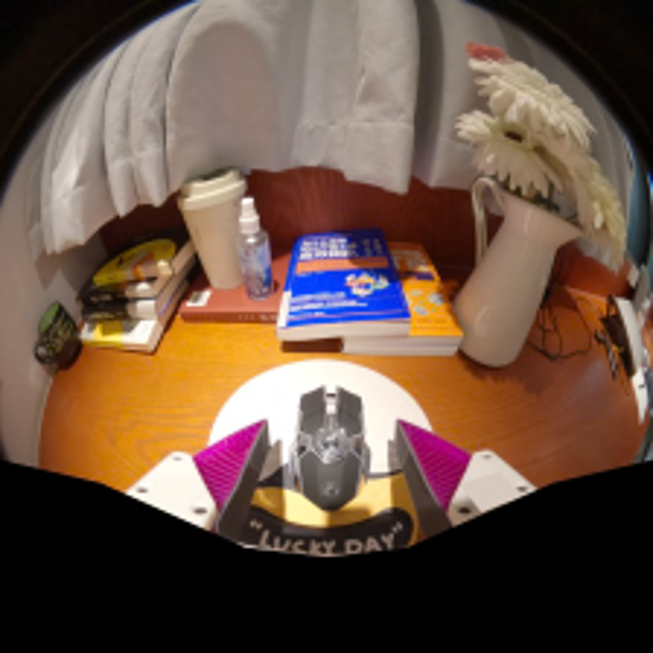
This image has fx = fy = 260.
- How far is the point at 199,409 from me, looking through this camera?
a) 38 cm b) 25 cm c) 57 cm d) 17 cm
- b) 25 cm
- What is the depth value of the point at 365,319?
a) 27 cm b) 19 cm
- a) 27 cm
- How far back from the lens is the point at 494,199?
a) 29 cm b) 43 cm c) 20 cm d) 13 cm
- a) 29 cm
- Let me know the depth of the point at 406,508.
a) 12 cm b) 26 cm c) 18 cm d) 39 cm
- c) 18 cm
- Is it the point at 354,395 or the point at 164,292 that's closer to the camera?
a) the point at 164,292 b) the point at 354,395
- b) the point at 354,395
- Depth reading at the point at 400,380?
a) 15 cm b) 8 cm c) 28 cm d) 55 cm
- c) 28 cm
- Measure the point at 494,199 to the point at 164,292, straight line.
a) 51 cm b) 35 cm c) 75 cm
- a) 51 cm
